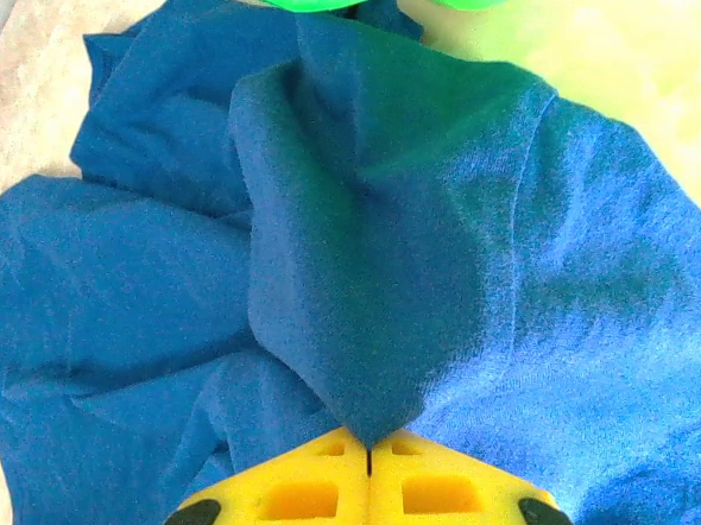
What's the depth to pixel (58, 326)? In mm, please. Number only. 355
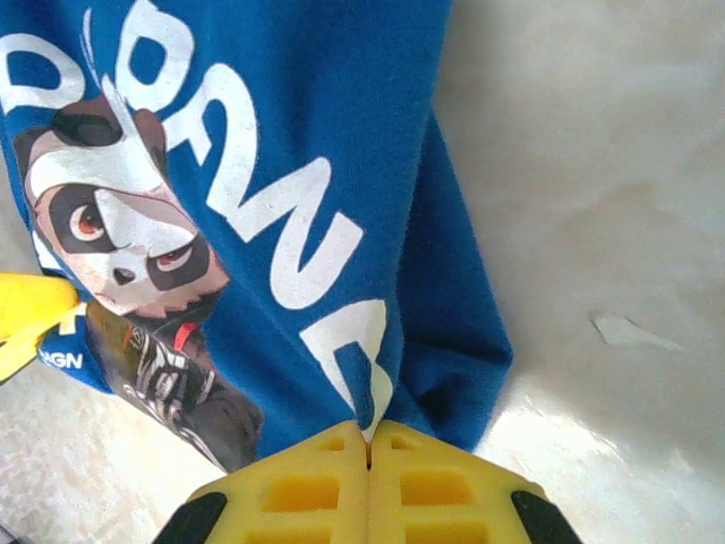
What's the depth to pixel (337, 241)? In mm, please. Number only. 90
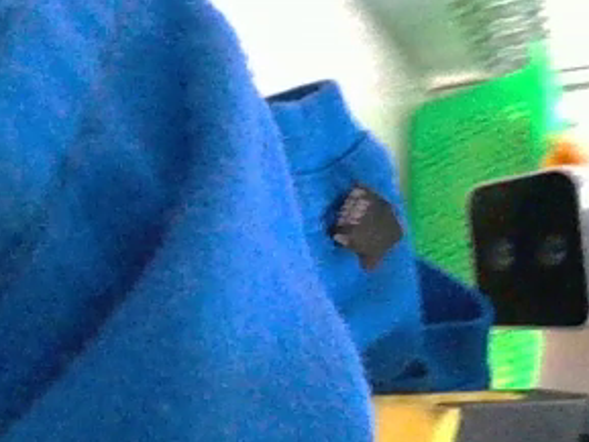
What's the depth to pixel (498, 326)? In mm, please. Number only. 236
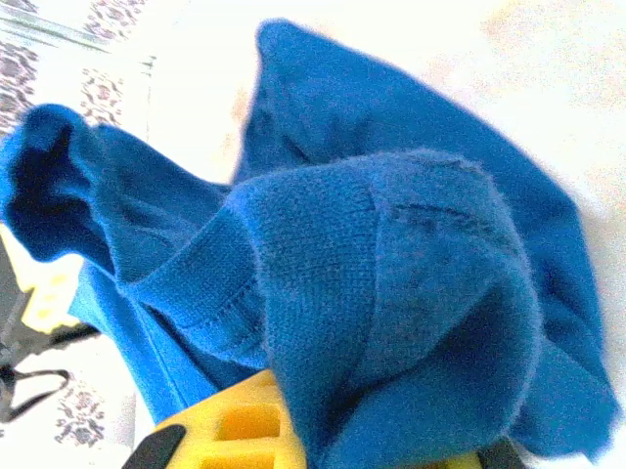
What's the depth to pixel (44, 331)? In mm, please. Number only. 200
